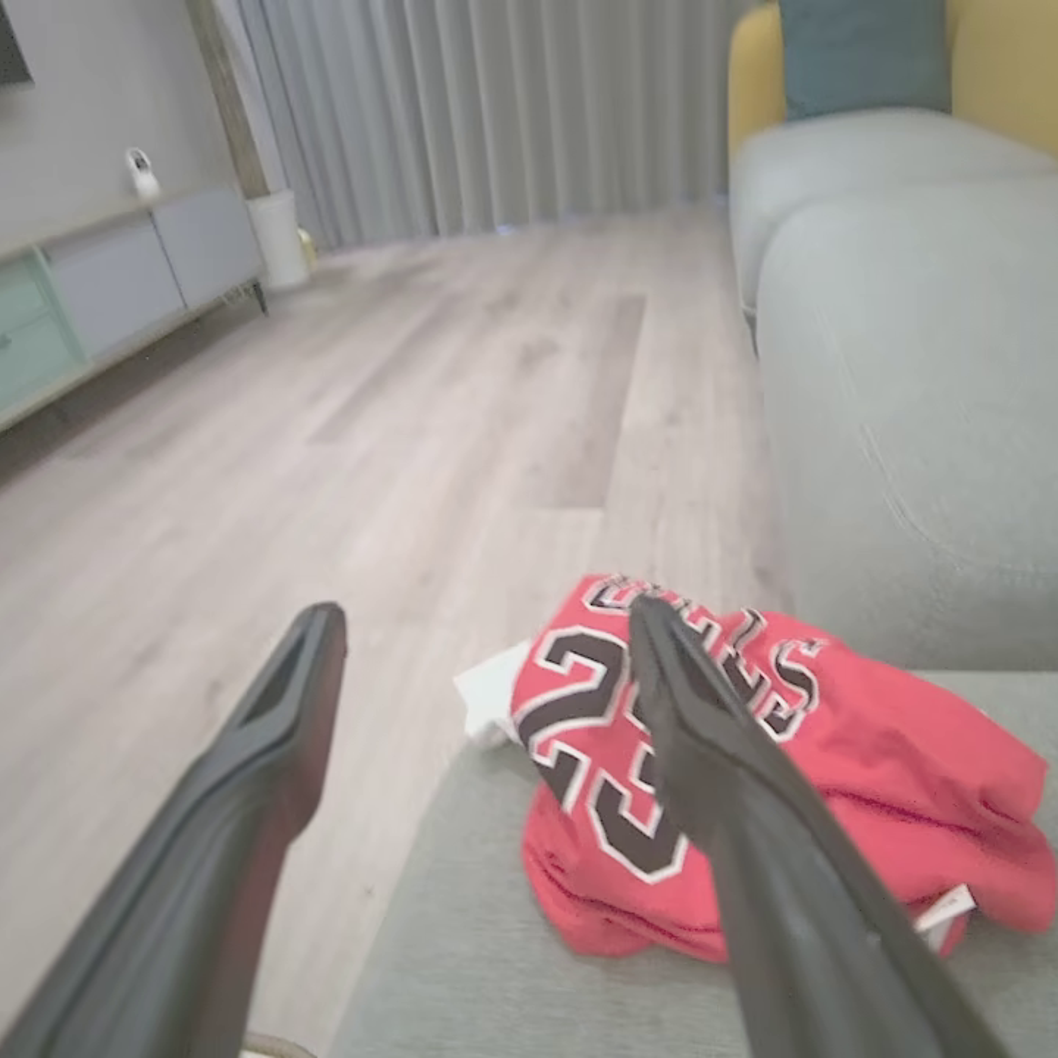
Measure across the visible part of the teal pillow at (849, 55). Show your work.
Physical size ≈ 43.8 cm
Endpoints: (784, 59), (944, 51)
Apparent size = sqrt((944 - 784)^2 + (59 - 51)^2) = 160 px
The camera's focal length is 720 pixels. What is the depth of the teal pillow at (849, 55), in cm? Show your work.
Depth = focal length * physical size / apparent size = 720 * 43.8 / 160 = 197.1 cm
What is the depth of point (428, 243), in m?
3.444
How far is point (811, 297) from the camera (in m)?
0.918
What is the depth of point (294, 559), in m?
1.248
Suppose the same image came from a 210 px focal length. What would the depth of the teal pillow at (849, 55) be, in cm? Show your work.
Depth = focal length * physical size / apparent size = 210 * 43.8 / 160 = 57.5 cm
